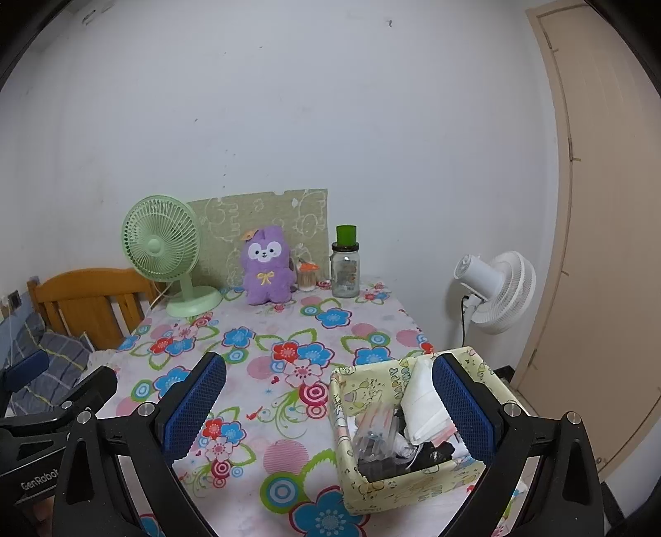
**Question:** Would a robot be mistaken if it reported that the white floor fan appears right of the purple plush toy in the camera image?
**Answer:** No.

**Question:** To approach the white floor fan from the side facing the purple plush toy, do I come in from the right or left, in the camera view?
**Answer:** Left.

